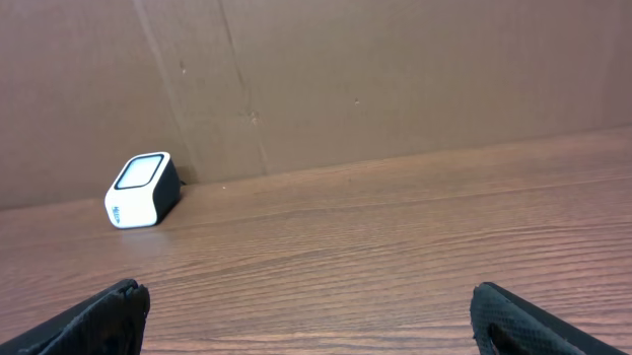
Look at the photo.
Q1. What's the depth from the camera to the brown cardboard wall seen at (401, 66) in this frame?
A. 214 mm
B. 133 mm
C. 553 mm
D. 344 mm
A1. C

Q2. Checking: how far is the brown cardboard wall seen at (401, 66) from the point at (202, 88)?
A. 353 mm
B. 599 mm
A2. A

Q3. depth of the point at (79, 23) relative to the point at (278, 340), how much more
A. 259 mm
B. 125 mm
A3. A

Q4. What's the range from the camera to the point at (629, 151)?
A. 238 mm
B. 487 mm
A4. B

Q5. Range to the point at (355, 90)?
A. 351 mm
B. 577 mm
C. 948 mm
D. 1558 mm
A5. B

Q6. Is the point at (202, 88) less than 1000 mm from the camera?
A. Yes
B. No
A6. A

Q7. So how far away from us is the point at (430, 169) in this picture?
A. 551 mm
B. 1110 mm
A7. A

